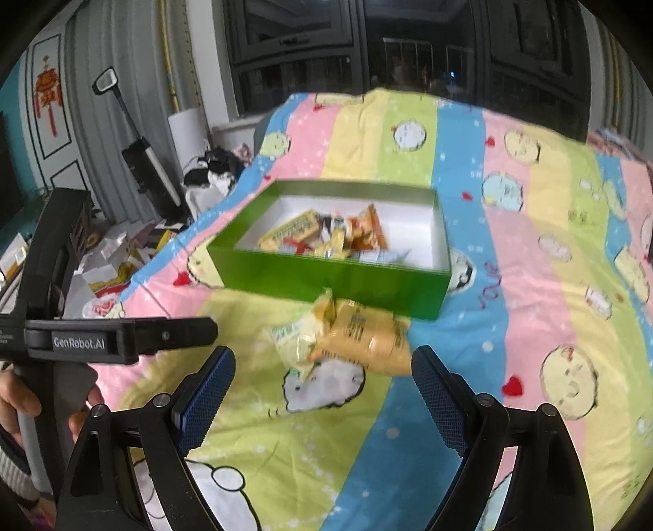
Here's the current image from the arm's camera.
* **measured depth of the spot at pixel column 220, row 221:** 440 mm
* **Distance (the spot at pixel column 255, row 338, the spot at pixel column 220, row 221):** 276 mm
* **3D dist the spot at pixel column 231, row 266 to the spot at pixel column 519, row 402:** 346 mm
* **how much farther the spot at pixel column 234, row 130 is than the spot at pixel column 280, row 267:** 825 mm
